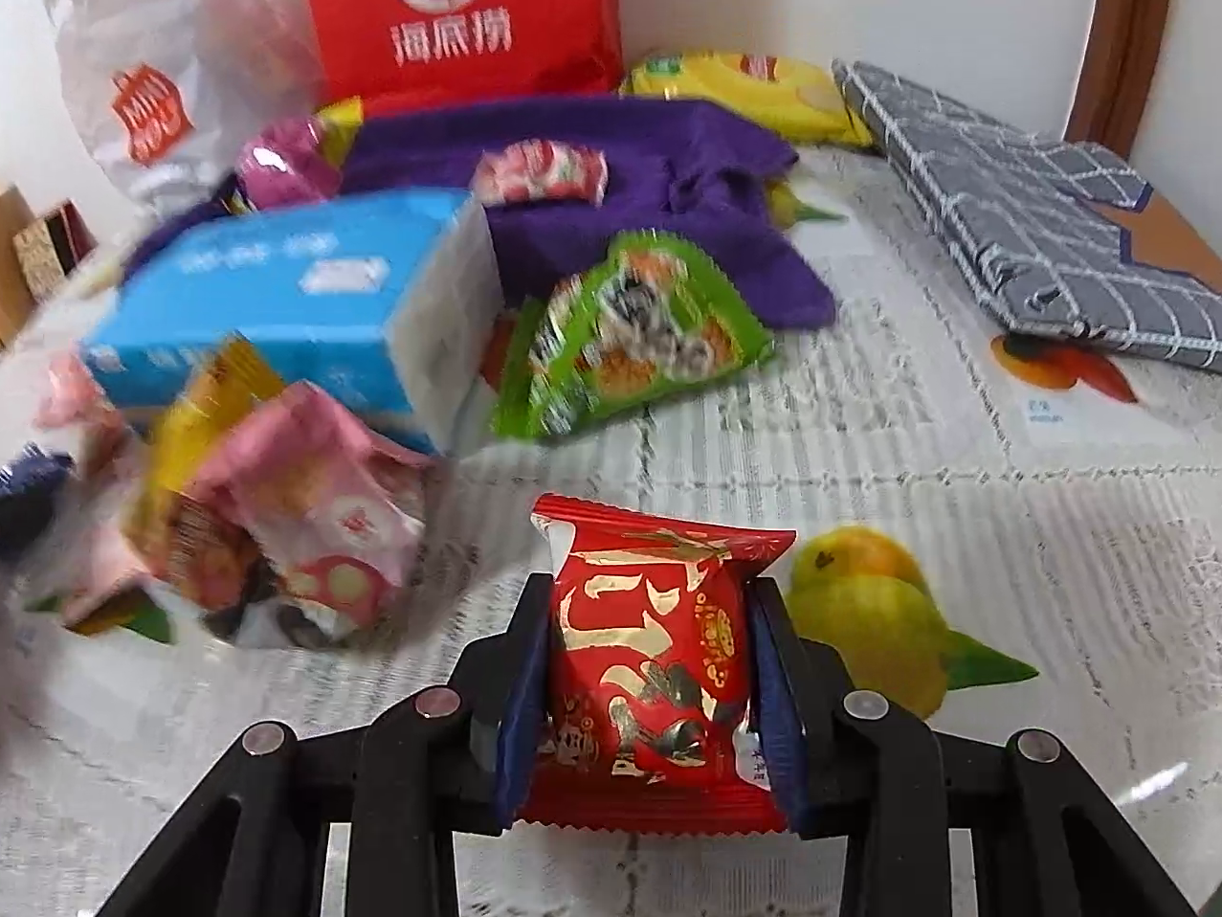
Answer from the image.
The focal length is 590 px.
- Find which of the red snack packet at (x=653, y=744) and the pink packet at (x=329, y=498) lies farther from the camera.
- the pink packet
- From the camera, how far is the green snack bag at (x=653, y=324)?
- 17.1 cm
- Could you tell me how long the green snack bag at (x=653, y=324) is in the real world?
- 7.8 cm
- Hey, how wide's the green snack bag at (x=653, y=324)?
- 4.3 cm
- need distance the pink packet at (x=329, y=498) to the red snack packet at (x=653, y=744)
- 8.2 cm
